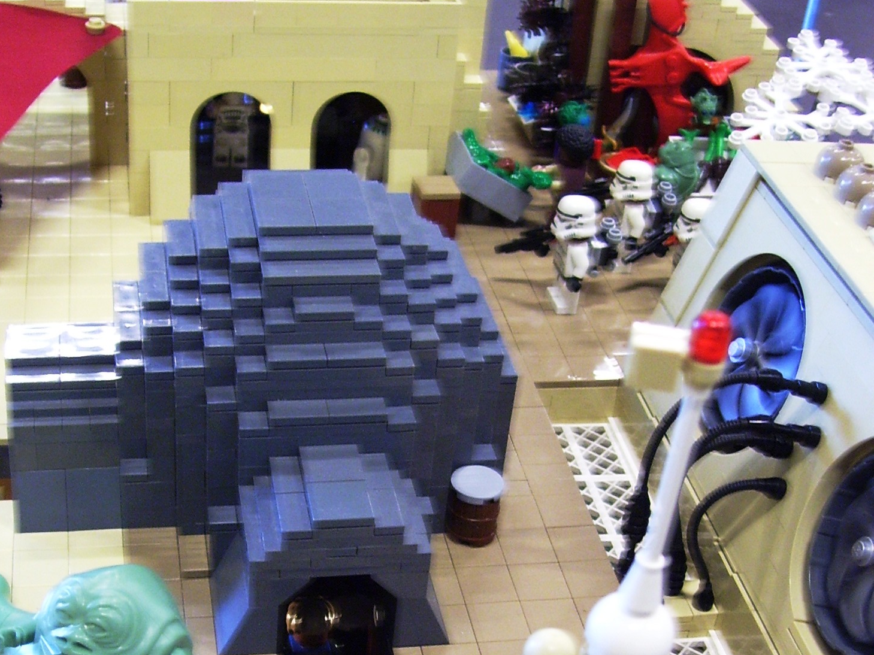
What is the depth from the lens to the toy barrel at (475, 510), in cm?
44.6
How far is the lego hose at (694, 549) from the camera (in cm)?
43.8
